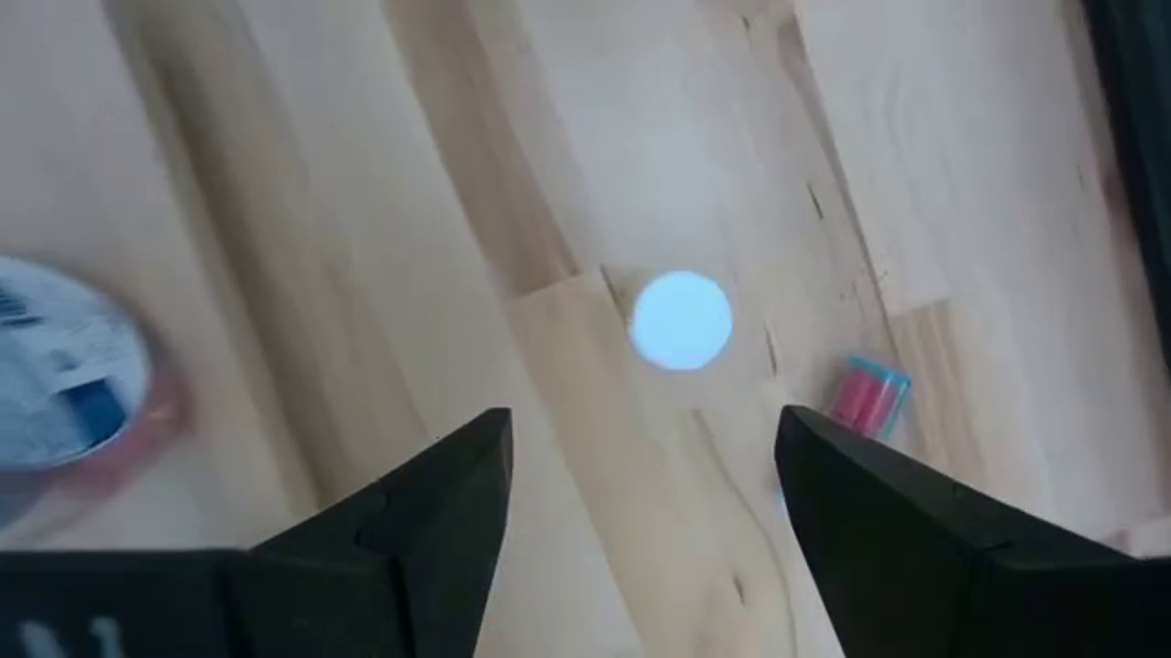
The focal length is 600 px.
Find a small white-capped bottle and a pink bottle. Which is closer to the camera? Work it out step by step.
Small white-capped bottle: pixel (683, 320), depth ≈ 15.5 cm
Pink bottle: pixel (871, 395), depth ≈ 21.3 cm
Compare the depths: 15.5 < 21.3
Closer to the camera: small white-capped bottle
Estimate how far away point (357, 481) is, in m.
0.222
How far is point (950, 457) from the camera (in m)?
0.227
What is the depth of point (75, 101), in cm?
15.8
